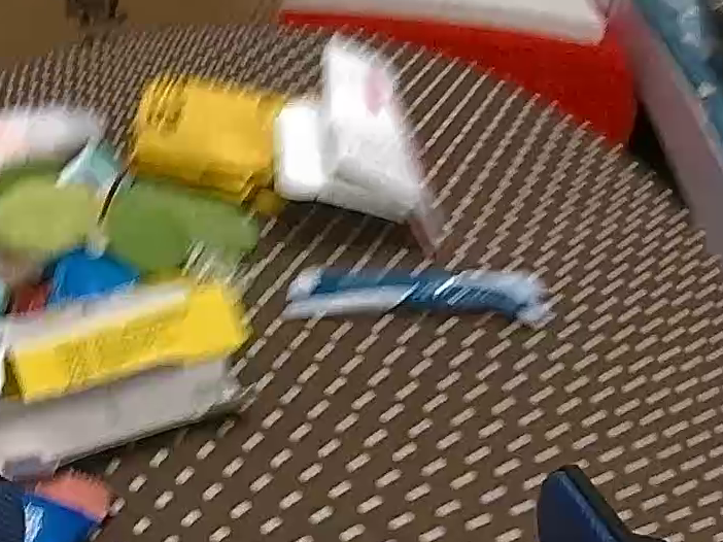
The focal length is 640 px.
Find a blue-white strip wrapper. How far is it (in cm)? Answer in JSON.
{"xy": [416, 293], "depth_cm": 25.0}
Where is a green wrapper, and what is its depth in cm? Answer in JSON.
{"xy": [112, 217], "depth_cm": 26.0}
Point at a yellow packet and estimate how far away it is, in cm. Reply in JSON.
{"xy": [209, 137], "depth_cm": 28.6}
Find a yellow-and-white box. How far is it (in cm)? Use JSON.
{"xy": [112, 357], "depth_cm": 18.3}
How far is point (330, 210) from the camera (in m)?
0.294
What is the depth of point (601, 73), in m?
1.135
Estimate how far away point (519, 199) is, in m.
0.297
